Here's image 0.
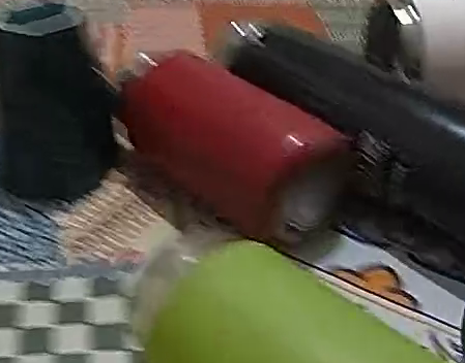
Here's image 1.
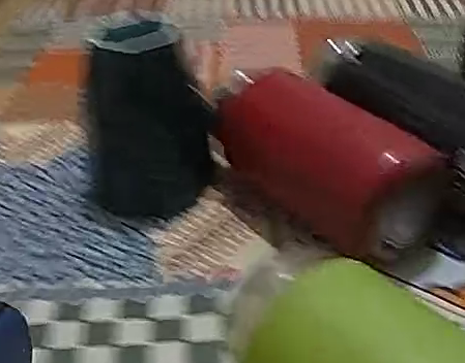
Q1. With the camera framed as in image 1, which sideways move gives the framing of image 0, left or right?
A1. Right.

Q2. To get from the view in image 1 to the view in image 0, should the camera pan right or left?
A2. Right.

